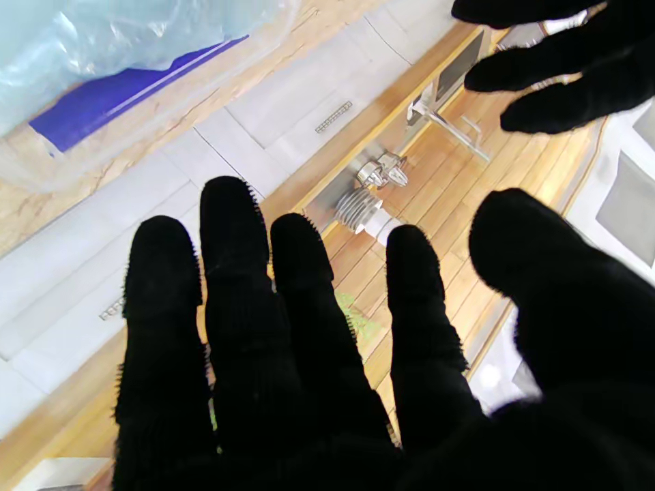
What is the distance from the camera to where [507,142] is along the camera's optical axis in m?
0.590

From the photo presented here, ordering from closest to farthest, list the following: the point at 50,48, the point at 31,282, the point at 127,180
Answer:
the point at 50,48, the point at 31,282, the point at 127,180

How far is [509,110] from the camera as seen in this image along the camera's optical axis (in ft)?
0.521

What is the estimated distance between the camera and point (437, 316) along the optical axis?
0.117 metres

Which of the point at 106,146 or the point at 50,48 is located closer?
the point at 50,48

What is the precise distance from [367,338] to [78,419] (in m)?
0.304

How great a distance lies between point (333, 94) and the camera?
21.67 inches

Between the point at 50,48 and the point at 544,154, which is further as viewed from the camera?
the point at 544,154

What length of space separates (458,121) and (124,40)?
1.681ft

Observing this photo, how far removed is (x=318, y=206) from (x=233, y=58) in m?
0.237

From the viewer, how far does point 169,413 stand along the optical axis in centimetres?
8.0

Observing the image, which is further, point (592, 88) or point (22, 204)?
point (22, 204)

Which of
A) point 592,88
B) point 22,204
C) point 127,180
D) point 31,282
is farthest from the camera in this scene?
point 127,180

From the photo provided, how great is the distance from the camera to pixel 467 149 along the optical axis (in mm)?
575

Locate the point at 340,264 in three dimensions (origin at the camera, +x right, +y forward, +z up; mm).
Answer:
(17, 472, -24)

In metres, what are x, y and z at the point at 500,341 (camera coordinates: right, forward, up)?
(0.224, 0.475, -0.125)

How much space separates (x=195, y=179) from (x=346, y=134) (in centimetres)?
22.2

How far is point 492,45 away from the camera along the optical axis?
0.656 metres

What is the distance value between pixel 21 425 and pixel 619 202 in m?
0.851

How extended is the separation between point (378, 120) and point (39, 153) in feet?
1.468

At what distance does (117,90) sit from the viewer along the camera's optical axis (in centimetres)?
22.3

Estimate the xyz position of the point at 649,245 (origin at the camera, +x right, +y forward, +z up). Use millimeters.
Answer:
(531, 592, 1)

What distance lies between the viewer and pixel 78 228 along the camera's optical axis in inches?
15.60
